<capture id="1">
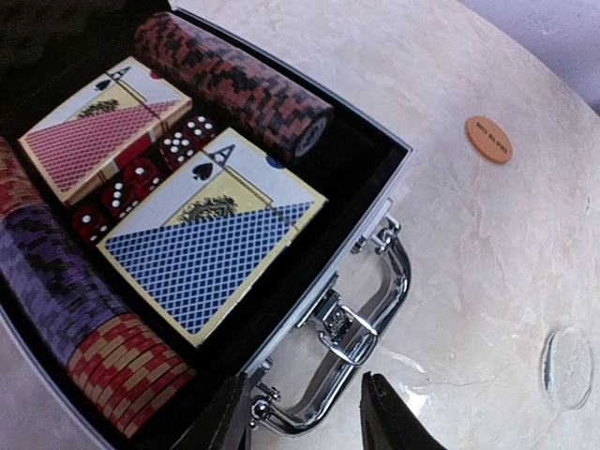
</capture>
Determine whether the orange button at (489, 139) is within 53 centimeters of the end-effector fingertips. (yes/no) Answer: yes
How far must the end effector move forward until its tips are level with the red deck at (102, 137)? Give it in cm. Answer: Estimated 9.4 centimeters.
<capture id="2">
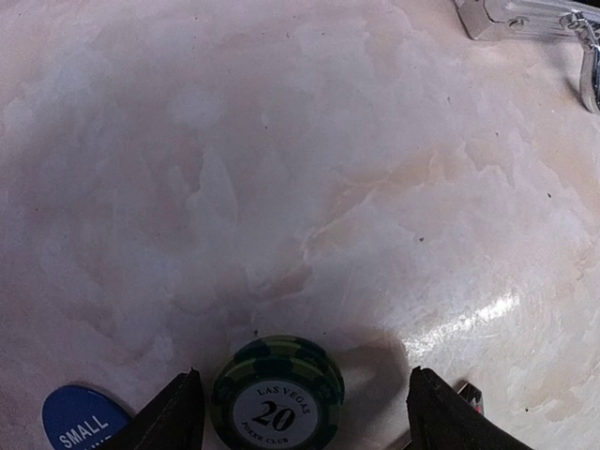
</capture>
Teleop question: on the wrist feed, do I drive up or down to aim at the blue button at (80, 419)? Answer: Shift down.
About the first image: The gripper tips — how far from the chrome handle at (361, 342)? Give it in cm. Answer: 5.7 centimeters away.
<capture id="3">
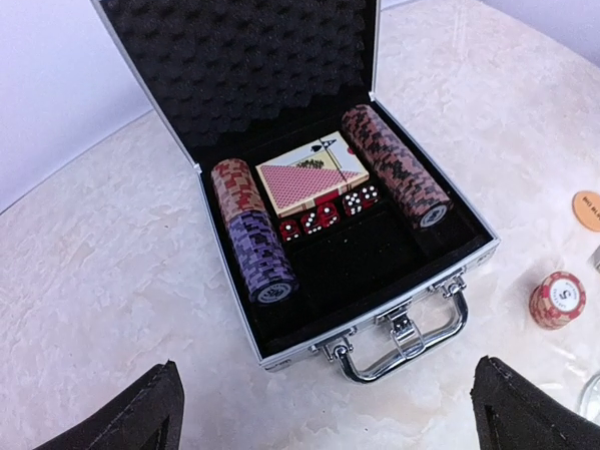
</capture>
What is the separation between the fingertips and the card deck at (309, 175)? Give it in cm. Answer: It measures 24.6 centimeters.
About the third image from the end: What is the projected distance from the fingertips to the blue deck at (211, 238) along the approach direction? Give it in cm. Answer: 6.0 centimeters along the approach axis.
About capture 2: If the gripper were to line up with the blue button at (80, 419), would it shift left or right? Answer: It's left for the blue button at (80, 419).
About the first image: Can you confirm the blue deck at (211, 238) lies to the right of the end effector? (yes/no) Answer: no
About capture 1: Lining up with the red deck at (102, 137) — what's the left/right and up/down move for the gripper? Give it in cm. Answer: You'd go 10.6 centimeters left and 6.3 centimeters up.
